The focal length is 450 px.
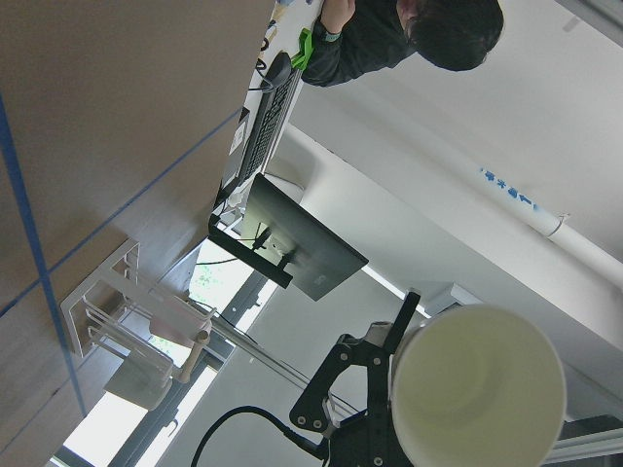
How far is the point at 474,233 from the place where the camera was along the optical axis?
2404 mm

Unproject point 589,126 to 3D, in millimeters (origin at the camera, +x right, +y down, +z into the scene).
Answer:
(1439, -567, 2340)

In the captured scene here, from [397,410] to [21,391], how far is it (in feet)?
1.934

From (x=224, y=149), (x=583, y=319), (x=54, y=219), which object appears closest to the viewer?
(x=54, y=219)

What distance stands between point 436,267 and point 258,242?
5.222 ft

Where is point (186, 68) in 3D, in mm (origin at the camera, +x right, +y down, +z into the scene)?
(-136, -181, 489)

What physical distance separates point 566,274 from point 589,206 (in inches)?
19.00

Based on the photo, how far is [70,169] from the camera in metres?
0.411

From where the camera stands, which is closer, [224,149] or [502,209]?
[224,149]

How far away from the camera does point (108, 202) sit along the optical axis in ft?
1.704

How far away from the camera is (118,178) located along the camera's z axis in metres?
0.505

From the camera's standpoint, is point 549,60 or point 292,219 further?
point 549,60

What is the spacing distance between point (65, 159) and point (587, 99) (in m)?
2.530

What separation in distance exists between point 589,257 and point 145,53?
2.629 metres

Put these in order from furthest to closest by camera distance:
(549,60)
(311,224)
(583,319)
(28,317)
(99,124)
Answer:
(583,319), (549,60), (311,224), (28,317), (99,124)

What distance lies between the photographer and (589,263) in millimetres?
2458

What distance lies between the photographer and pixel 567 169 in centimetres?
255.8

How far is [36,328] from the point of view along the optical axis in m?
0.550

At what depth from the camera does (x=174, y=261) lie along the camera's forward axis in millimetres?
970

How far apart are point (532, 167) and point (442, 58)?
1800 mm

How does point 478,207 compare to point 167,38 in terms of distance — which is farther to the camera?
point 478,207

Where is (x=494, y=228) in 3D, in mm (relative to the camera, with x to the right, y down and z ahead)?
(997, -44, 2466)

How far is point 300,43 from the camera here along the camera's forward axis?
117.4 cm
